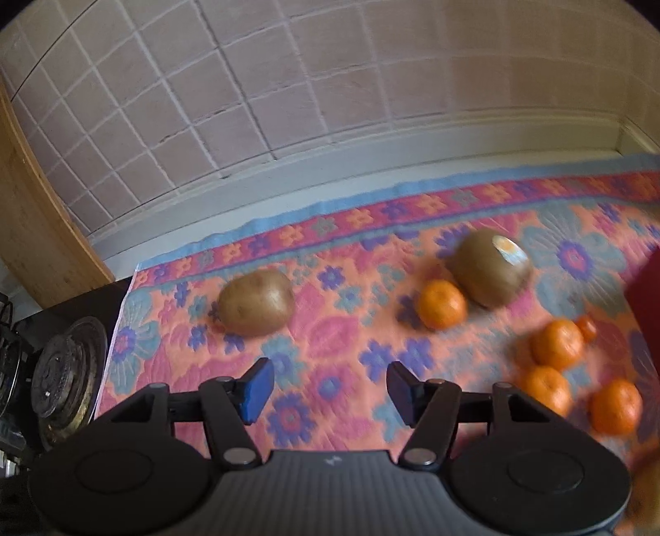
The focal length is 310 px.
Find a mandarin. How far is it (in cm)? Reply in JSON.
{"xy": [442, 304], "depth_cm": 20.9}
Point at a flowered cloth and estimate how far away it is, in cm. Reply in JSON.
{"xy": [338, 329], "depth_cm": 25.3}
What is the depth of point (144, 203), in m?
0.396
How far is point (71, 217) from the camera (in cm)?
39.2
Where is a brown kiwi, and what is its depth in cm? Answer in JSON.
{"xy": [256, 302], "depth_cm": 23.6}
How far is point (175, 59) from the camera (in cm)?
23.0
